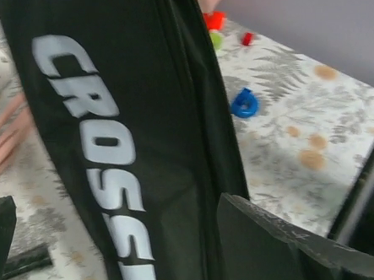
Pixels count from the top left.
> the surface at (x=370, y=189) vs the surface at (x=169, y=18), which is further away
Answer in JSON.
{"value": "surface at (x=370, y=189)"}
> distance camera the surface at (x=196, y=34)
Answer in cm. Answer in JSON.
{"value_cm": 25.6}
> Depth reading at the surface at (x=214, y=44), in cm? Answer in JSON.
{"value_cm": 72.0}
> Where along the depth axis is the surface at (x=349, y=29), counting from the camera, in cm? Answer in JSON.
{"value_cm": 71.4}
